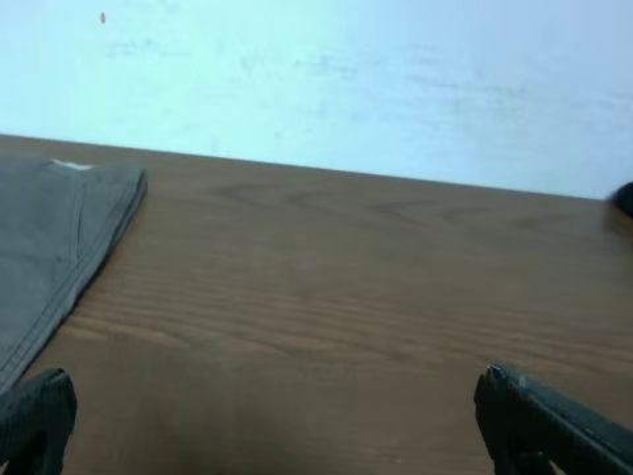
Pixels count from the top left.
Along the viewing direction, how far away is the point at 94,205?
about 40.9 cm
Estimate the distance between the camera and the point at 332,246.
about 47.6 cm
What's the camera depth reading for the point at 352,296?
about 41.1 cm
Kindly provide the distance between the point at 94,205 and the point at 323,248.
about 24.1 cm
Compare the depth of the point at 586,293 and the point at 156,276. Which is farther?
the point at 586,293
